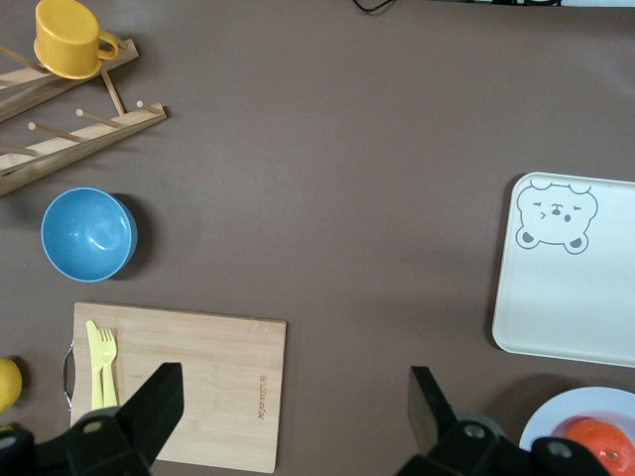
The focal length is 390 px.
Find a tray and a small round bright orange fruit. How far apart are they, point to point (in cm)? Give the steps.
Tray: at (566, 297), depth ≈ 56.3 cm
Small round bright orange fruit: at (602, 438), depth ≈ 54.1 cm
Gap in the image plane ≈ 20.0 cm
Depth gap = 56.3 − 54.1 = 2.2 cm
Straight-line distance = √(gap in the image plane² + depth gap²) = √(20.0² + 2.2²) = 20.1 cm
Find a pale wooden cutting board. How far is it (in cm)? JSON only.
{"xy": [230, 356], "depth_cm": 58.4}
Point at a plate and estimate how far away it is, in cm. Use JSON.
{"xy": [609, 406], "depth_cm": 55.3}
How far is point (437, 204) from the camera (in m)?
0.570
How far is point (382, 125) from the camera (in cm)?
56.8
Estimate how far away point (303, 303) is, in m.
0.588
